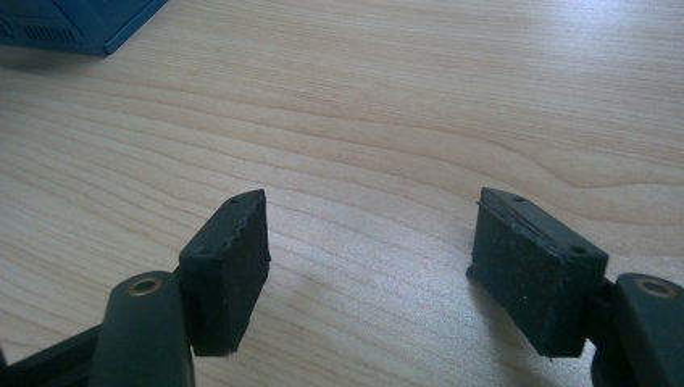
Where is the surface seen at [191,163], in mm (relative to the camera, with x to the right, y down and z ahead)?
(-67, -13, 156)

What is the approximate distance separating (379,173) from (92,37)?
0.214 metres

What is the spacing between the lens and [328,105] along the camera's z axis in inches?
6.20

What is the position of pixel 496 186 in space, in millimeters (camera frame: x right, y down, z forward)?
(53, -2, 119)

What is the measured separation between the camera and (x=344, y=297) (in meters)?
0.109

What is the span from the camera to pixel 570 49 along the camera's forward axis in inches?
5.69

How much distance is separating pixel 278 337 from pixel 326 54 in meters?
0.136

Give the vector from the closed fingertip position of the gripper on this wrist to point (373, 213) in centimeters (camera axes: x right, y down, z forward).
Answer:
(0.2, 0.1, 1.1)

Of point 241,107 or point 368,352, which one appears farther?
point 241,107

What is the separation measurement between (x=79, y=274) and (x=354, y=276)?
0.109m

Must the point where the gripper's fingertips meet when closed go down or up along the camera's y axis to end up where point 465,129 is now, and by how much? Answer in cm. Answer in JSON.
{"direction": "up", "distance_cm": 3.1}

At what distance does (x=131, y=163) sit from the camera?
165 millimetres

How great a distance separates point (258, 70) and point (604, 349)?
0.177 meters

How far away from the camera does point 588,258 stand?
2.39 inches

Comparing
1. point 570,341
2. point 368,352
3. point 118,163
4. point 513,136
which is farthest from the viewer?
point 118,163

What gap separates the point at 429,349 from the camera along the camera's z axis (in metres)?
0.096

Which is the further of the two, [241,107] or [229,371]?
[241,107]

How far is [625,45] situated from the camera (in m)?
0.139

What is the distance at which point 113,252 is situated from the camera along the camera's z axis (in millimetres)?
139

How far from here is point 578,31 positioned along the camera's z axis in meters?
0.149

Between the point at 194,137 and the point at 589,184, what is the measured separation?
6.32 inches

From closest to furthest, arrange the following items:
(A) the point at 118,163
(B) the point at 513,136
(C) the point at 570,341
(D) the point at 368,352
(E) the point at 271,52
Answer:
1. (C) the point at 570,341
2. (D) the point at 368,352
3. (B) the point at 513,136
4. (A) the point at 118,163
5. (E) the point at 271,52

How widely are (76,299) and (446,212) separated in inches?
5.46

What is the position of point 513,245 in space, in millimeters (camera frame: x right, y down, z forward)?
(37, 11, 75)

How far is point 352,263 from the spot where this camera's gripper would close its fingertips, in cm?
1.8

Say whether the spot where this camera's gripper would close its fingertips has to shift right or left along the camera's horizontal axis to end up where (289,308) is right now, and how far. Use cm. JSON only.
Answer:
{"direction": "left", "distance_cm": 2.5}

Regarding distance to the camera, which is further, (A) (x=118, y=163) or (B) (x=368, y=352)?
(A) (x=118, y=163)
